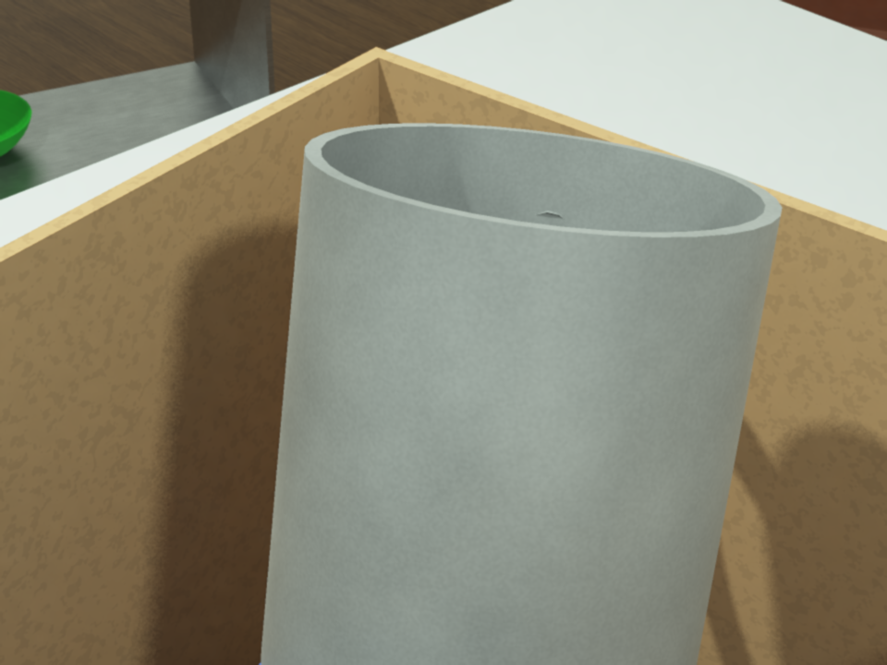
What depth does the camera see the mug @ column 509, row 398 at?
9.7in
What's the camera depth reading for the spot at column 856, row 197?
30.8in
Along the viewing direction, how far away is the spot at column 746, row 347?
10.5in
